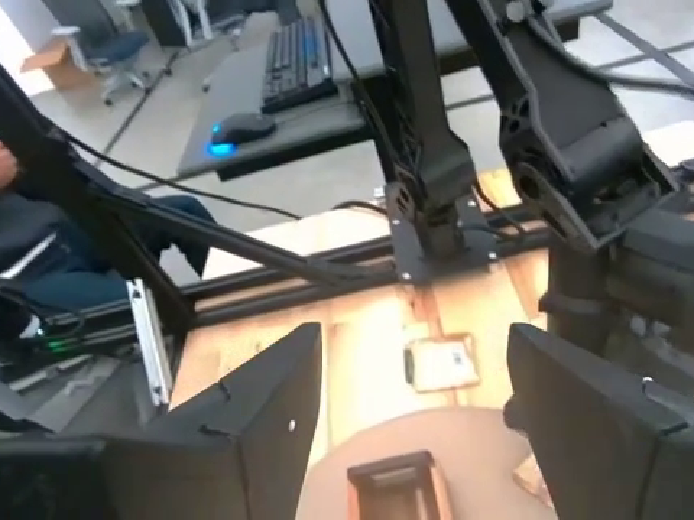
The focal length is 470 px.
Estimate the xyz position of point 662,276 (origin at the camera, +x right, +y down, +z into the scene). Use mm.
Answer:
(175, 9, 247)

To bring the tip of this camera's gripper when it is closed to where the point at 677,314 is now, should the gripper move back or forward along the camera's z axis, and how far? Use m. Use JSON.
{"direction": "forward", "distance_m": 0.133}

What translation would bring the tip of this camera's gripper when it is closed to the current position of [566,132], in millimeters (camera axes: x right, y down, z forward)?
(116, -97, 168)

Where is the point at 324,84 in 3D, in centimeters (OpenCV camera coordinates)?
(-4.1, -33.5, 89.7)

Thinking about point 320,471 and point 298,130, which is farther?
point 298,130

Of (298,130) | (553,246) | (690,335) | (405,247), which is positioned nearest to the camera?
(690,335)

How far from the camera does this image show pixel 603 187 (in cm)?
27.8

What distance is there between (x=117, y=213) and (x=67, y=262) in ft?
3.202

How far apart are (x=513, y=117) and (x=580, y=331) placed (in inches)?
6.11

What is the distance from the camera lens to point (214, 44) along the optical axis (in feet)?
15.833

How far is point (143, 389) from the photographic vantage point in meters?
0.614

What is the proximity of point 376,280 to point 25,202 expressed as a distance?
1.214 m

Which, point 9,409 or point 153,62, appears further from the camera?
point 153,62

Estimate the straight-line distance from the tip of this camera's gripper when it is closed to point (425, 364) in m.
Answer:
0.411

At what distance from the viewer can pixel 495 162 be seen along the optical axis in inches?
83.89

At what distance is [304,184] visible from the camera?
237.0cm

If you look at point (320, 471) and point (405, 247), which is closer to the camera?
point (320, 471)

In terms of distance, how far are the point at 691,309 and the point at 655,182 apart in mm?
89

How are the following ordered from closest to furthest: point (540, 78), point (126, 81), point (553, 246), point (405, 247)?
point (540, 78), point (553, 246), point (405, 247), point (126, 81)

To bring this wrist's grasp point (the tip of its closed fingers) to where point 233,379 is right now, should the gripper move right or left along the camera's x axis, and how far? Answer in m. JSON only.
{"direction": "left", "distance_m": 0.035}

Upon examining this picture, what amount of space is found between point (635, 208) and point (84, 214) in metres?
0.512

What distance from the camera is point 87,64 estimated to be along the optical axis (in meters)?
4.217

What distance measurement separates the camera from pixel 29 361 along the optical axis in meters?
0.694

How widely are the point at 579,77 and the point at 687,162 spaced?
0.413m

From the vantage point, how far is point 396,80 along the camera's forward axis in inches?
17.00

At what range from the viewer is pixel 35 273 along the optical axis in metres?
1.279

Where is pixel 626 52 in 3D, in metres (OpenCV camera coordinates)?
(1.598, -1.184, 2.555)
